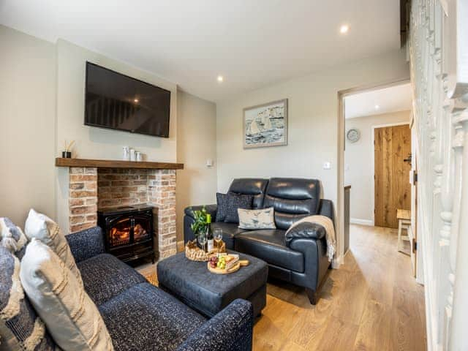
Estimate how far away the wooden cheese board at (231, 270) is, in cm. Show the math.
Endpoints: (207, 268), (248, 264)
Real size ≈ 30.5 cm
Size in pixels = sqrt((248 - 207)^2 + (268 - 264)^2) = 41 px
Focal length ≈ 210 px
Distance = focal length * real size / size in pixels = 210 * 30.5 / 41 = 156.2 cm
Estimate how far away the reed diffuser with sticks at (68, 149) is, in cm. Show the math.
Endpoints: (70, 140), (67, 158)
Real size ≈ 18.8 cm
Size in pixels = sqrt((70 - 67)^2 + (158 - 140)^2) = 18 px
Distance = focal length * real size / size in pixels = 210 * 18.8 / 18 = 219.3 cm
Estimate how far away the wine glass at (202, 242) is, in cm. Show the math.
Endpoints: (202, 231), (203, 250)
Real size ≈ 16.1 cm
Size in pixels = sqrt((203 - 202)^2 + (250 - 231)^2) = 19 px
Distance = focal length * real size / size in pixels = 210 * 16.1 / 19 = 177.9 cm
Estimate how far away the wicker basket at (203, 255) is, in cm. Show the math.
Endpoints: (184, 250), (226, 250)
Real size ≈ 34.6 cm
Size in pixels = 226 - 184 = 42 px
Distance = focal length * real size / size in pixels = 210 * 34.6 / 42 = 173.0 cm
